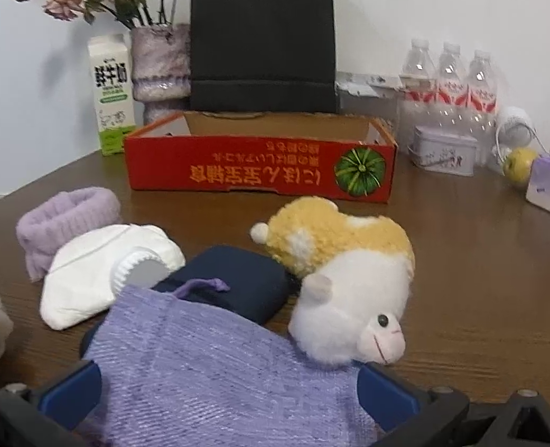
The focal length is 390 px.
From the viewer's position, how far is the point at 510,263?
331 millimetres

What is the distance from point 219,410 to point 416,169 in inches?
21.60

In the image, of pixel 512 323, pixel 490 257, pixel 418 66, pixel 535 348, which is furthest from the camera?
pixel 418 66

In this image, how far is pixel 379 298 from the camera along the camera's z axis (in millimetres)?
184

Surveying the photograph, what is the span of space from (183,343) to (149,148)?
1.101 ft

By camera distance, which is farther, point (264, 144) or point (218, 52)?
point (218, 52)

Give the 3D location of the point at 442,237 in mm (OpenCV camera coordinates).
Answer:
(172, 10, 377)

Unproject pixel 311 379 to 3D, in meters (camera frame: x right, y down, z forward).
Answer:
(0.020, 0.079, 0.189)

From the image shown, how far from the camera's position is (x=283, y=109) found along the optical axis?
0.65 meters

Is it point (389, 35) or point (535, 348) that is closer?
point (535, 348)

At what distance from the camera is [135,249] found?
0.28m

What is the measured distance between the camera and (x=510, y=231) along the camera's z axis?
1.327ft

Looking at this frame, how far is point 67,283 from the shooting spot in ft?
0.81

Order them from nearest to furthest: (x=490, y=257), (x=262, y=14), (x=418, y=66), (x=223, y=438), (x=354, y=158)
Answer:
(x=223, y=438)
(x=490, y=257)
(x=354, y=158)
(x=262, y=14)
(x=418, y=66)

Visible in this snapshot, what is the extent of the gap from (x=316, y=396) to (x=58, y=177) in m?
0.57

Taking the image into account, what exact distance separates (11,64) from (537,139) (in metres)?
1.23

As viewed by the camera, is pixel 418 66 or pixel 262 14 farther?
pixel 418 66

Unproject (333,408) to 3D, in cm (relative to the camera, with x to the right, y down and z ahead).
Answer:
(3.0, 8.6, 17.1)

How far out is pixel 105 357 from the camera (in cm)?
15.3

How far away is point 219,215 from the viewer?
1.341 ft

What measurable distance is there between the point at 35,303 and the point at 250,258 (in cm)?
16.7

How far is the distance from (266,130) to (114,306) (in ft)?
1.72

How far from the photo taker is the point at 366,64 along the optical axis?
701 millimetres
